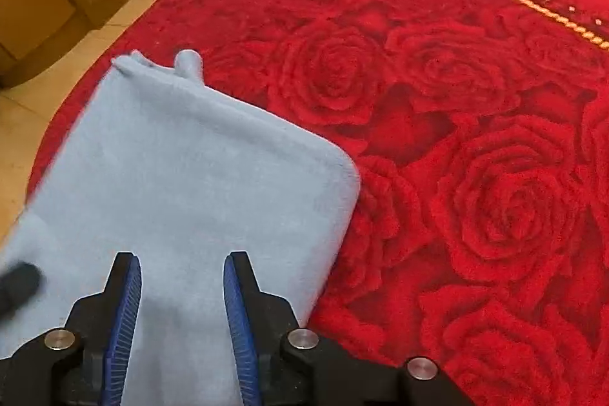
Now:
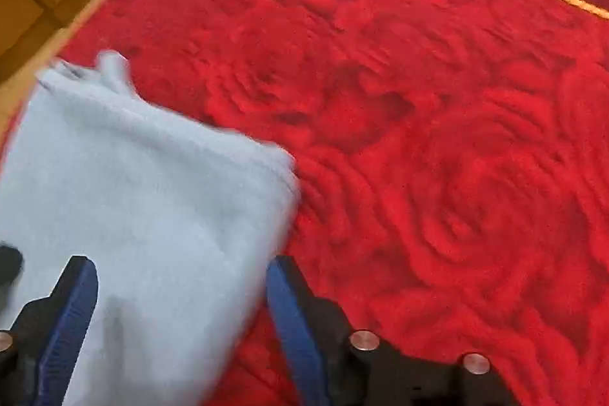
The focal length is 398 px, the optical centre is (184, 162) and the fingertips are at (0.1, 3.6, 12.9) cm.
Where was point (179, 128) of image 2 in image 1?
[267, 119]
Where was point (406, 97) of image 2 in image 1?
[449, 117]
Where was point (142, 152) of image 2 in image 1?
[226, 142]
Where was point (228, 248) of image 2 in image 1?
[302, 237]
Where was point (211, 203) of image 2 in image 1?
[293, 193]
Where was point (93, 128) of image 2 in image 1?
[175, 115]
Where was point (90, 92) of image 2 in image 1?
[172, 81]
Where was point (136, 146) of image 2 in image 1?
[220, 136]
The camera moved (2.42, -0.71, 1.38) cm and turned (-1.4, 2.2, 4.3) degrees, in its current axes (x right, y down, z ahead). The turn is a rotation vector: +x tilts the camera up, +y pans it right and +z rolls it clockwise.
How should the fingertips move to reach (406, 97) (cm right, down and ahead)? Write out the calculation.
In image 1: (449, 117)
Lens distortion: too large to triangulate
Depth ≈ 15.1 cm
Right of the camera ≈ 9.6 cm
Down from the camera ≈ -2.8 cm
From the fingertips = (right, down, depth) - fingertips = (9.6, -2.8, 15.1) - (0.1, 3.6, 12.9) = (9.5, -6.4, 2.2) cm
Between the fingers? no
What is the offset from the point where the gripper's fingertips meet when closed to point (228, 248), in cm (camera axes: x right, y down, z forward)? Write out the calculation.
In image 1: (302, 237)
Lens distortion: too large to triangulate
Depth ≈ 13.8 cm
Right of the camera = (x - centre x) * depth / focal length = (228 - 184) * 13.8 / 398 = 1.5 cm
Down from the camera = (y - centre y) * depth / focal length = (248 - 162) * 13.8 / 398 = 3.0 cm
From the fingertips = (right, down, depth) - fingertips = (1.5, 3.0, 13.8) - (0.1, 3.6, 12.9) = (1.4, -0.6, 0.9) cm
Between the fingers? maybe
